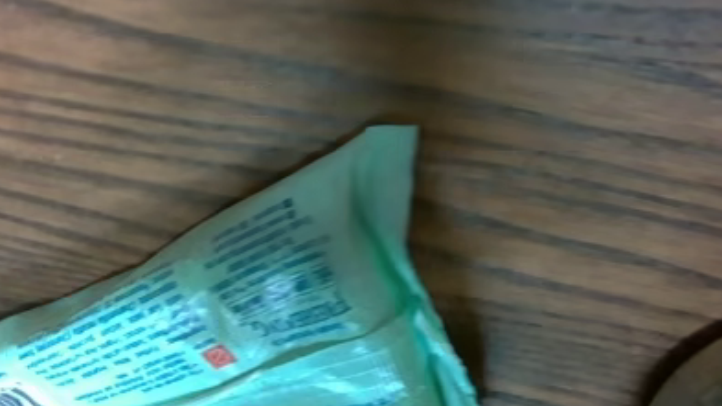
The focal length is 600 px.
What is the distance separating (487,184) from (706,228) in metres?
0.043

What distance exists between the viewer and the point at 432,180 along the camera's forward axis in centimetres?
12.1

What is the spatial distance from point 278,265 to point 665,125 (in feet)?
0.250

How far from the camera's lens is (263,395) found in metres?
0.113

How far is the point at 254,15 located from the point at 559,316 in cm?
8.7

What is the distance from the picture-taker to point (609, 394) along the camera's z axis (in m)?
0.131

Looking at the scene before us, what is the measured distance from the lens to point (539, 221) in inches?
4.78

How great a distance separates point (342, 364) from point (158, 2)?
0.254 ft

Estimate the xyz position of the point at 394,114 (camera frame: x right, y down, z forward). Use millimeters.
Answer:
(6, -17, 118)

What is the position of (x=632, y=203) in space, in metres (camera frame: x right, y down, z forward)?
(0.053, 0.000, 0.119)

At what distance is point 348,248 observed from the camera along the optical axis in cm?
10.7

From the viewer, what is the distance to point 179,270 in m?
0.111

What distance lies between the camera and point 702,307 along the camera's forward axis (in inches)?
4.86

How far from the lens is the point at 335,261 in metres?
0.106

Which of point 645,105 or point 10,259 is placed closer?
point 645,105

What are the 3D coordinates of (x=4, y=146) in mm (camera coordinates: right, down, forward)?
(-78, -12, 126)

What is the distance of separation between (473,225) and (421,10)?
0.043 metres

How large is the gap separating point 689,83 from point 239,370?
99 mm

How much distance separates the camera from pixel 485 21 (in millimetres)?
112
